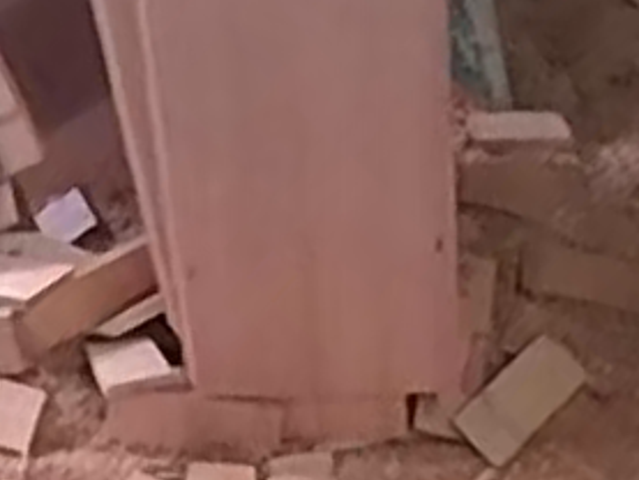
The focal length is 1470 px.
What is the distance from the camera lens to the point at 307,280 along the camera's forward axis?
1.011 m

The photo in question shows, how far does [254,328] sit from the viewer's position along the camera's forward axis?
3.365 feet

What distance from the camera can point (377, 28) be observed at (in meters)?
0.910

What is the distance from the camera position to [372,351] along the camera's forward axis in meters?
1.036

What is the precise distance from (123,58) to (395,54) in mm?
182

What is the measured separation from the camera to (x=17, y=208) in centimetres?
124.1

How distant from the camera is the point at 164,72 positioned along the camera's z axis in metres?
0.945

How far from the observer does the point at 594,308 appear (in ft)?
3.748

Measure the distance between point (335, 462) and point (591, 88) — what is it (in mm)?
476

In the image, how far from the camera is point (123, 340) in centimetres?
107.6

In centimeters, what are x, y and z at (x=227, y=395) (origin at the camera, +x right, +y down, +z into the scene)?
(-6.6, 11.2, 104.8)

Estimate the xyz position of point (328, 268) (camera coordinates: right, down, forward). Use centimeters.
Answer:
(0.6, 2.0, 100.3)

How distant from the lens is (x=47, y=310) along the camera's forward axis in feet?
3.506

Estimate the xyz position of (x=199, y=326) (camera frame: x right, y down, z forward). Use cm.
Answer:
(-8.4, 6.1, 102.5)
